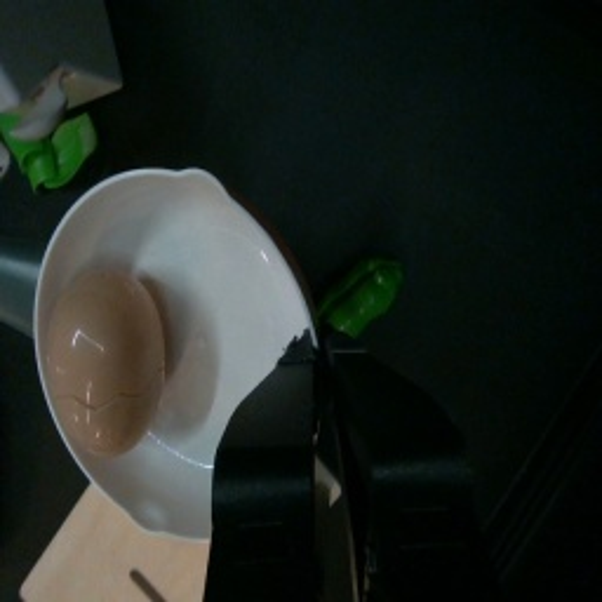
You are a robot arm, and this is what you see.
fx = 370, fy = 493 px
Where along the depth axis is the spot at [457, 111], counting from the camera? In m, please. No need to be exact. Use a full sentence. Along the camera's viewing axis, the spot at [457, 111] is 0.24 m out.
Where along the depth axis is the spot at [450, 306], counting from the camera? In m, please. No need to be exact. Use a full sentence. Along the camera's viewing axis, the spot at [450, 306] is 0.26 m out.
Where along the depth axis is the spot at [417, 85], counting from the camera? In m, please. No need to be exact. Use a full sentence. Along the camera's viewing axis, the spot at [417, 85] is 0.24 m out.
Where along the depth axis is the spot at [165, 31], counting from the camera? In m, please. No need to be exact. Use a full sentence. Along the camera's viewing axis, the spot at [165, 31] is 0.26 m out.
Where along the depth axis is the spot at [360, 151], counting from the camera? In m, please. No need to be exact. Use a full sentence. Along the camera's viewing axis, the spot at [360, 151] is 0.25 m out.
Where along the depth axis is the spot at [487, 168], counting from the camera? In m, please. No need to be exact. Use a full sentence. Along the camera's viewing axis, the spot at [487, 168] is 0.24 m out.
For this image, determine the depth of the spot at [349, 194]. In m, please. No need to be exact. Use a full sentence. The depth at the spot at [349, 194] is 0.26 m.
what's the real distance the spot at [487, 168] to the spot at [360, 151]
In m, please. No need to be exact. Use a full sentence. Between the spot at [487, 168] and the spot at [360, 151], the distance is 0.08 m.
